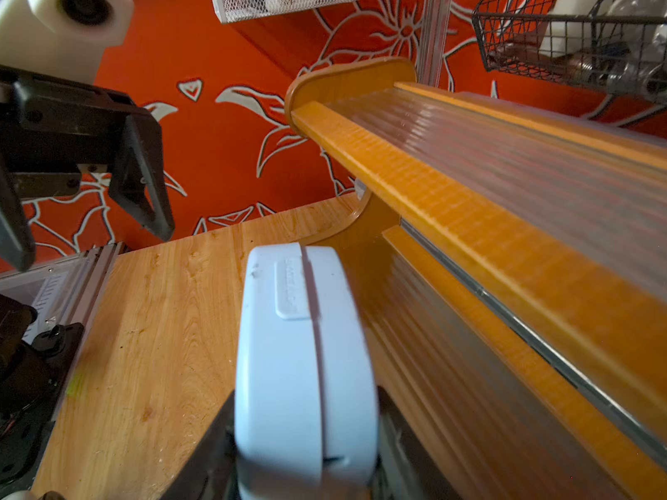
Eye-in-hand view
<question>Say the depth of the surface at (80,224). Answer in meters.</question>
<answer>Around 0.547 m.</answer>
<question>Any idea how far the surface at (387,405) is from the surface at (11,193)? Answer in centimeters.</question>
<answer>Somewhere around 18.1 cm.</answer>
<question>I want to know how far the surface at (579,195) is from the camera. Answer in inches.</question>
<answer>The surface at (579,195) sits about 4.1 in away.</answer>
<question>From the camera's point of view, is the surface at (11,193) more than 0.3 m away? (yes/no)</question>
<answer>no</answer>
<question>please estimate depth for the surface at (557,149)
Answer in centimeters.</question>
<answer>The surface at (557,149) sits about 13.0 cm away.</answer>
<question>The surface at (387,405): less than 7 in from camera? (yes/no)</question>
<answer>yes</answer>
